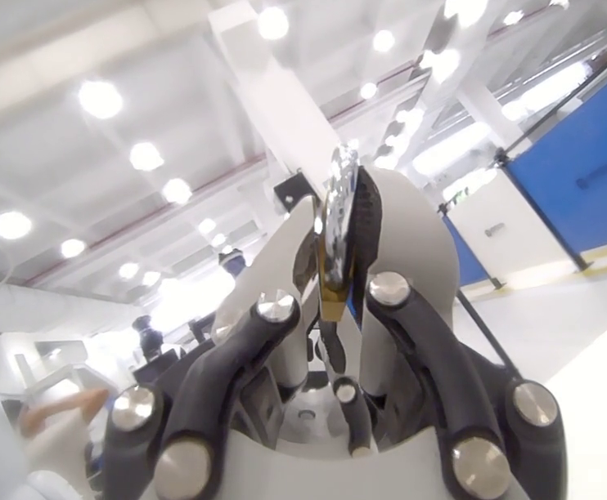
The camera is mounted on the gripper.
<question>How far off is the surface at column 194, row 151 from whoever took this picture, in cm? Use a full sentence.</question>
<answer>Seen from the camera, the surface at column 194, row 151 lies at a depth of 500.2 cm.</answer>
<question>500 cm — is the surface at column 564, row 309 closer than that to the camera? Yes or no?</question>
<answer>Yes.</answer>
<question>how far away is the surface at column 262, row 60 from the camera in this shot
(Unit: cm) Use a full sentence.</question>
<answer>The surface at column 262, row 60 has a depth from the camera of 340.8 cm.</answer>
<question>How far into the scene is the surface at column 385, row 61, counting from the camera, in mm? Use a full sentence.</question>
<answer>The z-distance from the camera to the surface at column 385, row 61 is 4916 mm.</answer>
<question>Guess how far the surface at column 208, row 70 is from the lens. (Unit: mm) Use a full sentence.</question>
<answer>The range from the camera to the surface at column 208, row 70 is 3992 mm.</answer>
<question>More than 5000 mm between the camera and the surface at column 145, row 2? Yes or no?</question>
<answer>No.</answer>
